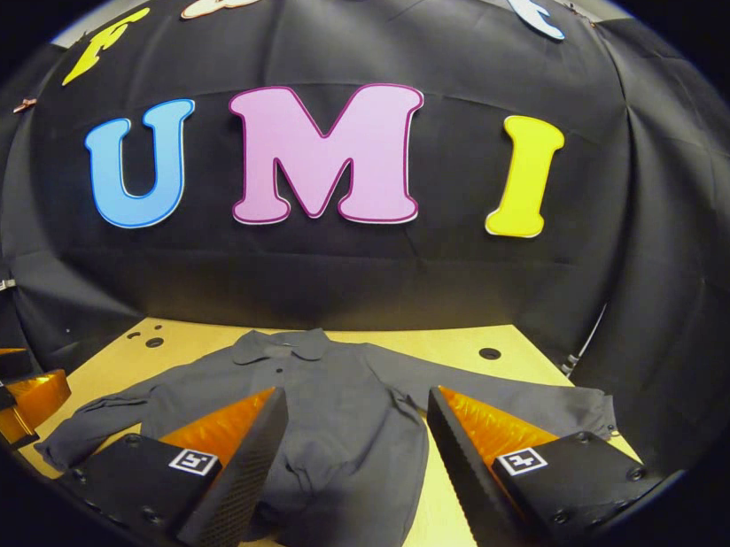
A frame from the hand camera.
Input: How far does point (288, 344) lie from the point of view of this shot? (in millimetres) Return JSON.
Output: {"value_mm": 603}
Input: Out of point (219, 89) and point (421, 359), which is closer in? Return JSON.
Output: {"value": "point (219, 89)"}
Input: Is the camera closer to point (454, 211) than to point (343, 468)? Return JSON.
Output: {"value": false}
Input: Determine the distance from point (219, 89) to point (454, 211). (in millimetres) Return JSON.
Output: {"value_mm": 540}
